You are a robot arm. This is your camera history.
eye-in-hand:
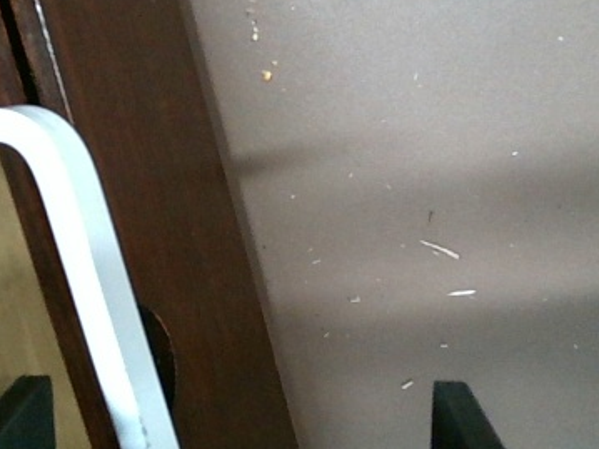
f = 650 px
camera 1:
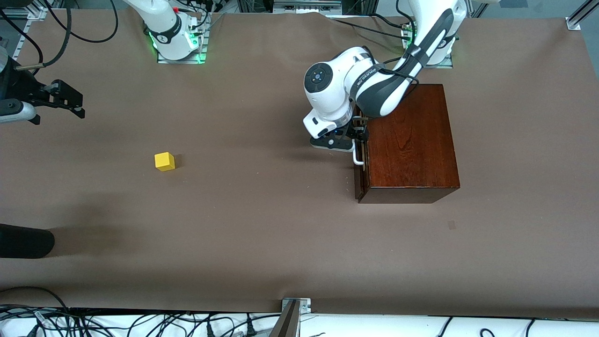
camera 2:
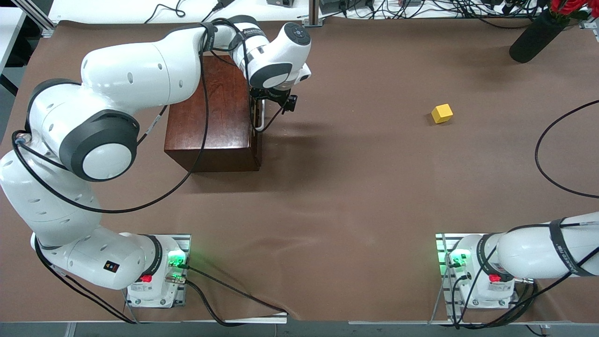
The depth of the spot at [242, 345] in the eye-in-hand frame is 27cm.
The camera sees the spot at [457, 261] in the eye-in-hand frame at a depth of 28cm.
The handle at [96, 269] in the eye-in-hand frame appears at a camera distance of 13cm.
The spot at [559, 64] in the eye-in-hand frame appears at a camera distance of 25cm.
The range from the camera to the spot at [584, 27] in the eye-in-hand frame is 24cm.
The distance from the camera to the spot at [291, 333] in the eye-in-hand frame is 31cm.
